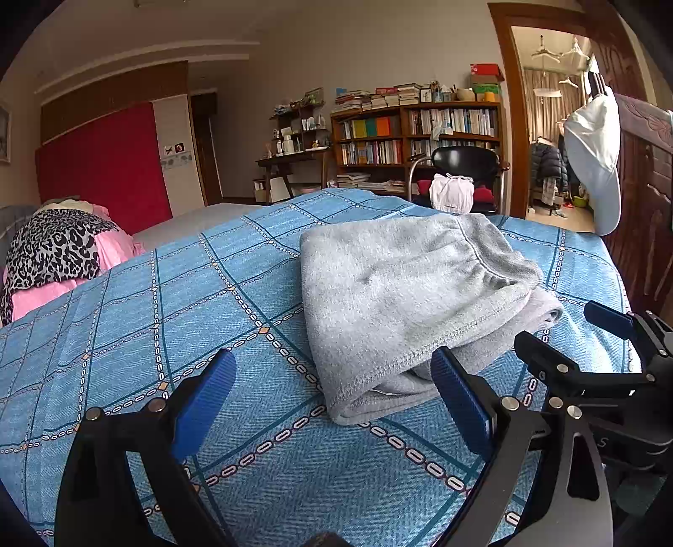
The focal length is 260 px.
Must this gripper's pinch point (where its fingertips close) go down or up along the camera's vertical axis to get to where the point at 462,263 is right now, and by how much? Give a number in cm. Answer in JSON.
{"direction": "up", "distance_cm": 5.0}

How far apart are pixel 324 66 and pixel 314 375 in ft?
10.27

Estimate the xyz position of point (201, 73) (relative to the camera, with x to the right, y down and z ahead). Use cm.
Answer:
(-225.1, -349.8, 294.2)

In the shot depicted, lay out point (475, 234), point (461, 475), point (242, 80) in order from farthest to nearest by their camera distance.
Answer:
point (242, 80)
point (475, 234)
point (461, 475)

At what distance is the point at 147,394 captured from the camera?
191 millimetres

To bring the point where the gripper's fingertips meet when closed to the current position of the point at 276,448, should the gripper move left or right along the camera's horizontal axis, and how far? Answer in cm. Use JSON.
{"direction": "left", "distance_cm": 3.8}

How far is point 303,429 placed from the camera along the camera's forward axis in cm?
15.9

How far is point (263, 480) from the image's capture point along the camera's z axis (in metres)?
0.12

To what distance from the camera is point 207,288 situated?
15.01 inches

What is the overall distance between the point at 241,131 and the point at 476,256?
15.093 feet

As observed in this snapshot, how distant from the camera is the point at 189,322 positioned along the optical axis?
29.9 cm

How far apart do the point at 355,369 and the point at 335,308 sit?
7.2cm

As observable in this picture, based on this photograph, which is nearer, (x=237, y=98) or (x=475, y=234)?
(x=475, y=234)

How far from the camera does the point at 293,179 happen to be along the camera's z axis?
3.39 m

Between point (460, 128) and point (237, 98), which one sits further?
point (237, 98)

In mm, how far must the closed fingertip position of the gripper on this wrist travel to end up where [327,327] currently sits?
66

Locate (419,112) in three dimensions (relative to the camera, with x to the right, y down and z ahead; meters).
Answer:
(0.699, -1.340, 1.696)

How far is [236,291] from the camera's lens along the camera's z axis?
36.1 cm

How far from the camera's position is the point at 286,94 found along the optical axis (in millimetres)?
2741

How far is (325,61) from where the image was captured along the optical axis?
2128mm

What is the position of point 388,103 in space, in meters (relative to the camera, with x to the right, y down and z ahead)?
(0.463, -1.455, 1.771)

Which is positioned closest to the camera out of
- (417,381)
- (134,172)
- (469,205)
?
(417,381)

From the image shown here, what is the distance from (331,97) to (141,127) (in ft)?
7.85

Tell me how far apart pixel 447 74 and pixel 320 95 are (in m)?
1.53

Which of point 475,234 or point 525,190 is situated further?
point 525,190

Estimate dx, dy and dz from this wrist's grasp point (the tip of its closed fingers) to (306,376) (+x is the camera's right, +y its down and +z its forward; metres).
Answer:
(-0.023, 0.049, 0.077)

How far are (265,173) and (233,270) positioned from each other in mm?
3304
